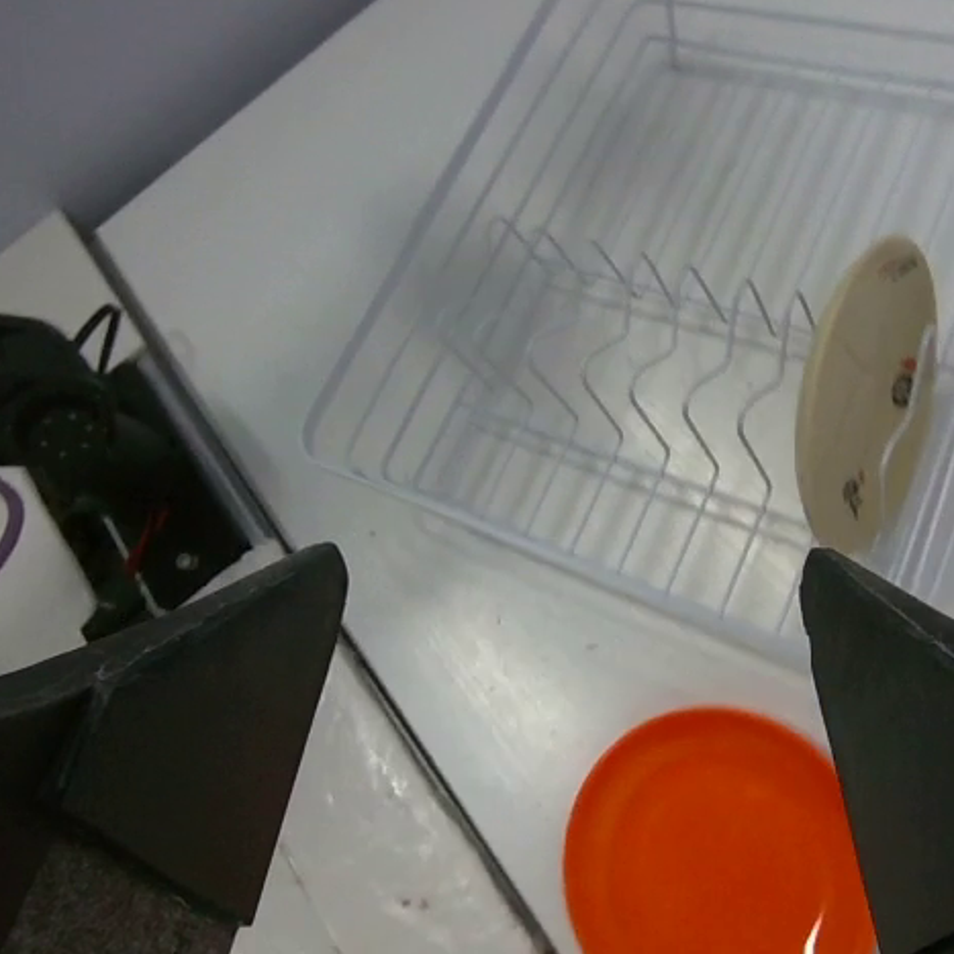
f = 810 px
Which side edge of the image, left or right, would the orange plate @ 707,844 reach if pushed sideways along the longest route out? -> left
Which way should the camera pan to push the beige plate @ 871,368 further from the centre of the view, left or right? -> left
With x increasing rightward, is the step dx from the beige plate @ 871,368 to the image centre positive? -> no
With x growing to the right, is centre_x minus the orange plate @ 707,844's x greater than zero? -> no
